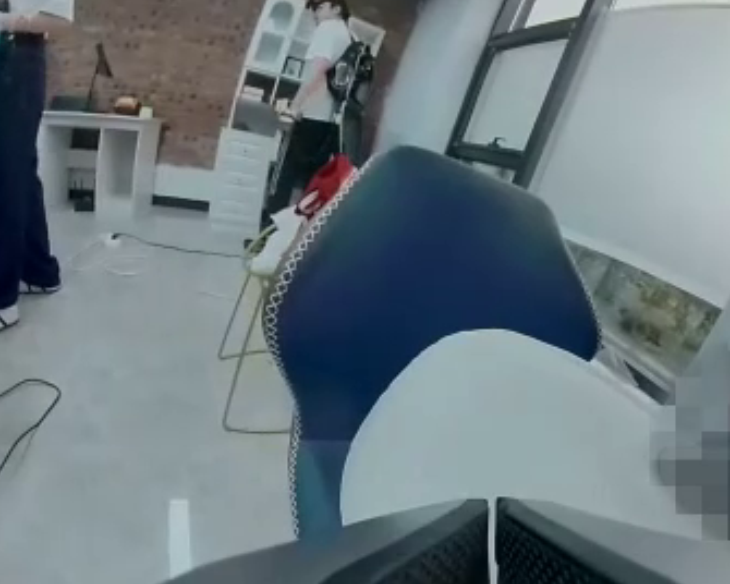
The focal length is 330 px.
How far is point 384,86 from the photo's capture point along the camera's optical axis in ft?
10.542

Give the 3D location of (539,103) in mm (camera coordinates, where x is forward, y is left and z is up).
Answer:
(1686, -938, 1174)

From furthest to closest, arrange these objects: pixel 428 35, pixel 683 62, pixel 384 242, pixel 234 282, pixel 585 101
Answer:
pixel 428 35
pixel 234 282
pixel 585 101
pixel 683 62
pixel 384 242

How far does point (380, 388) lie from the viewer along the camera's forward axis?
41.1 centimetres

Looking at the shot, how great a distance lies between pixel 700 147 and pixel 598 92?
67.4 centimetres

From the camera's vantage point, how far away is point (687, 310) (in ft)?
2.781

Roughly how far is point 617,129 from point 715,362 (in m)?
1.416

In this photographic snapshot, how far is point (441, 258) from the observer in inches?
15.16

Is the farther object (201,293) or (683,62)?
(201,293)

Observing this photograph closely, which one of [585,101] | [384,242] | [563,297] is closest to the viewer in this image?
[384,242]

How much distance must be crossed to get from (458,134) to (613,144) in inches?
53.12

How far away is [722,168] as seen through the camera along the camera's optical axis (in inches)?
28.62

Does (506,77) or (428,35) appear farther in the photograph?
(428,35)

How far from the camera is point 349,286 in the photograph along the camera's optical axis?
0.357m

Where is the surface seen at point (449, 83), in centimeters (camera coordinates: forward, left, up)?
(229.4, -52.7, 158.1)

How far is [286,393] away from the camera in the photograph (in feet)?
3.867

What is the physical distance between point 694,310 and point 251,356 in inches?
68.49

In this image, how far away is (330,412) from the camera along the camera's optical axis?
426 mm

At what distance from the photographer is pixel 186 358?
1.284 metres

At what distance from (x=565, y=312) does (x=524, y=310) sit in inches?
2.90

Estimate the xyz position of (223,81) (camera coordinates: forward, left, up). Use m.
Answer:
(2.931, 1.379, 1.876)

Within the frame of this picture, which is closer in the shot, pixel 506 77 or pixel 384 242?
pixel 384 242

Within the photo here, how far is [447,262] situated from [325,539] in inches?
13.60
